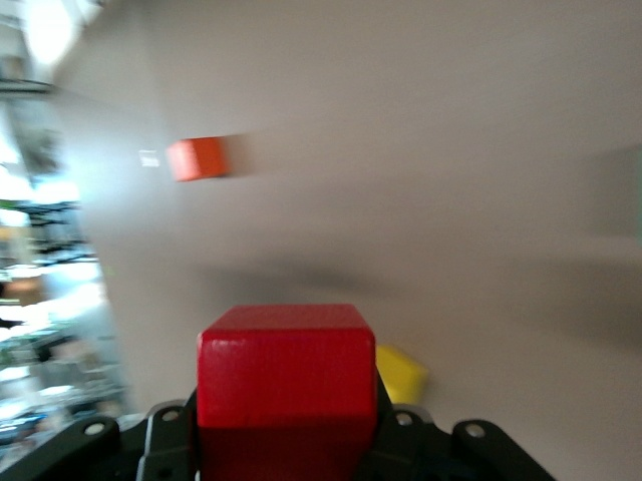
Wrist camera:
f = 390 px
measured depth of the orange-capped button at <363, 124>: orange-capped button not visible
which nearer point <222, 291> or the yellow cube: the yellow cube
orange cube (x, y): <198, 159>
